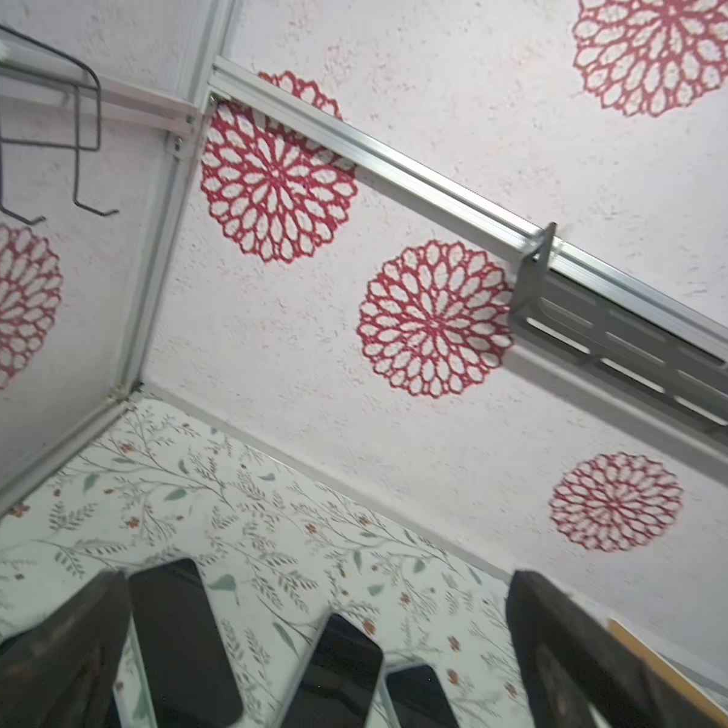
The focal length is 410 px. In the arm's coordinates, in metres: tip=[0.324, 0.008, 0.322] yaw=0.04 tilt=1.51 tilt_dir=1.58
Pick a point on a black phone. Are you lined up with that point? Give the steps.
Black phone: pixel (415, 696)
Where the gripper would land, going straight down: below the image
Offset right in the image ≈ 0.256 m
Offset up in the image ≈ 0.138 m
Image right, in the arm's axes = (cos(yaw), sin(yaw)) = (cos(0.04), sin(0.04)) = (0.999, 0.040)
Image up, in the arm's axes = (-sin(yaw), cos(yaw)) = (-0.040, 0.999)
Move = offset right · image right + offset up · image up = 0.256 · (0.999, 0.040) + 0.138 · (-0.040, 0.999) = (0.250, 0.148) m
Target = tip + move = (0.324, 0.008) + (0.250, 0.148) = (0.574, 0.156) m
Length of the move = √(0.250² + 0.148²) = 0.291 m
Lined up (within 0.02 m)? 0.291 ≥ 0.02, so no
